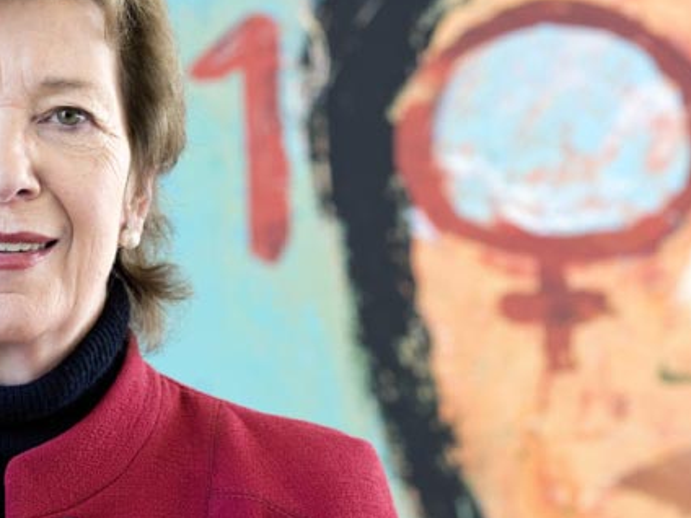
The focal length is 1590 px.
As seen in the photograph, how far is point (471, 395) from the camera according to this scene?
354 centimetres

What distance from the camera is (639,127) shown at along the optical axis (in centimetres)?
355

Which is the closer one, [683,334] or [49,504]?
[49,504]

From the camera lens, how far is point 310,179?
3459 millimetres

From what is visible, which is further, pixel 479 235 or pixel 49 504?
pixel 479 235

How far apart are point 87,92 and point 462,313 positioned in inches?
80.2

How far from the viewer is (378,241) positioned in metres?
3.49

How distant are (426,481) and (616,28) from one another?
1.08m

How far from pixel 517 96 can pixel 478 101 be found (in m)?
0.09

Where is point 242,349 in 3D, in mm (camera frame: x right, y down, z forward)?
(-224, 196, 3448)

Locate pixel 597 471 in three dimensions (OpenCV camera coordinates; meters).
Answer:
(0.56, 0.47, 3.57)

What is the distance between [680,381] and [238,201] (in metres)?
1.06

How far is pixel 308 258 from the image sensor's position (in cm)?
347

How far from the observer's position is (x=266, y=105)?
3428 millimetres

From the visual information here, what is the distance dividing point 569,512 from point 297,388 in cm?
67

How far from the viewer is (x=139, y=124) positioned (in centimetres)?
171

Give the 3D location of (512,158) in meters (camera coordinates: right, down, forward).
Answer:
(0.37, -0.22, 3.52)

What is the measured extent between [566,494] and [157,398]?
6.76 ft

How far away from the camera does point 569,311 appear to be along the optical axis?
3.55 meters

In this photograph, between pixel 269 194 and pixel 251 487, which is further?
pixel 269 194

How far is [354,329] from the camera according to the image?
3488 mm
